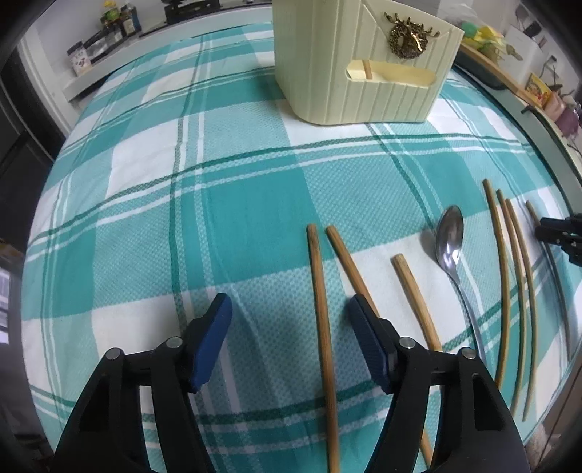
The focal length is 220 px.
sensor-to-spot at pixel (463,210) distance - 14.6 centimeters.
the spot at pixel (314,333) / the spot at pixel (229,295) distance - 5.1 centimeters.
the spot at pixel (338,419) distance to camera - 9.2 centimeters.
the spot at pixel (272,90) depth (from camera) - 20.5 centimeters.
proximity winner the spot at pixel (229,295) vs the spot at pixel (248,199) - The spot at pixel (229,295).
distance from the spot at pixel (272,90) to the spot at pixel (338,419) - 28.9 centimeters.
closer to viewer the spot at pixel (314,333) vs the spot at pixel (223,231) - The spot at pixel (314,333).
